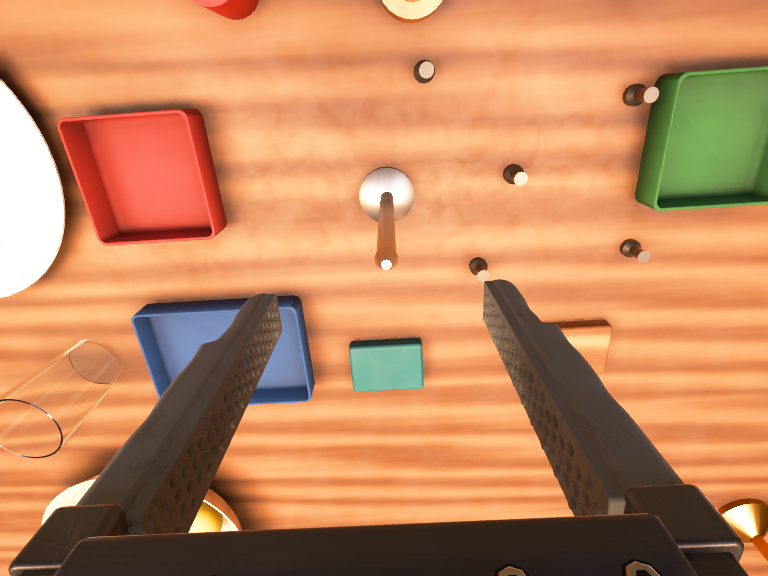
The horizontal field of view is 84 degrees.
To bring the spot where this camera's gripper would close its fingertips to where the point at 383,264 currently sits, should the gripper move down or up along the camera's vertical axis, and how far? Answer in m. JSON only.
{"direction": "up", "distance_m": 0.020}

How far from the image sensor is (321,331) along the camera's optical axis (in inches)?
18.35

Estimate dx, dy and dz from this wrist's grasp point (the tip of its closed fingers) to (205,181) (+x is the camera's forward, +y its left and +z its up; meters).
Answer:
(0.201, 0.155, 0.100)

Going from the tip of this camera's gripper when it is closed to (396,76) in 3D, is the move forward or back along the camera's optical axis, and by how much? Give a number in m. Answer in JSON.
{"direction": "forward", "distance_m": 0.193}

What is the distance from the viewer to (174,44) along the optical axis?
353mm

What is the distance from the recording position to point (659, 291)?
1.453 feet

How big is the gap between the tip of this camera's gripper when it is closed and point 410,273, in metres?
0.271

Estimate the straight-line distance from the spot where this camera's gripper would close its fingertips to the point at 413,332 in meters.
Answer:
0.302

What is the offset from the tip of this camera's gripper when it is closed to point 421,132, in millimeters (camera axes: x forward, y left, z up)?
(212, -35, 147)

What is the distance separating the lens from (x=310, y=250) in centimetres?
42.7

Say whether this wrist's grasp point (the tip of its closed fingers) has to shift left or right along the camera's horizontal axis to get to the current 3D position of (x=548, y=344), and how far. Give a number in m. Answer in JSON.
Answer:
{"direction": "right", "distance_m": 0.047}

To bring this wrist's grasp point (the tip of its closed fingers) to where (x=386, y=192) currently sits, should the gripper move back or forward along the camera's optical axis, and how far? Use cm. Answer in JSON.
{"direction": "forward", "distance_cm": 21.5}

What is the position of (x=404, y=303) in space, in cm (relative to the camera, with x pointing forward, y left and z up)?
(45.1, -2.2, -1.7)

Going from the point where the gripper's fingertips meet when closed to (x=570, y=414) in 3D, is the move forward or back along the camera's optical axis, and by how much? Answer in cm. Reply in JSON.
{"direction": "back", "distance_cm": 7.7}

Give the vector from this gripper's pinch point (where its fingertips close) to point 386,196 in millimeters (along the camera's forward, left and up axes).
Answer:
(199, -3, 87)

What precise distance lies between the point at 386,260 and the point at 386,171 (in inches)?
6.92

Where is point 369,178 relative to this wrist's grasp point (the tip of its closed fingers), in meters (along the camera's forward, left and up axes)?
(0.220, 0.012, 0.108)

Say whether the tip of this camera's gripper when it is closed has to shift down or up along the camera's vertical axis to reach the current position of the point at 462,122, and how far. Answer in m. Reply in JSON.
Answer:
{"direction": "up", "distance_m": 0.154}
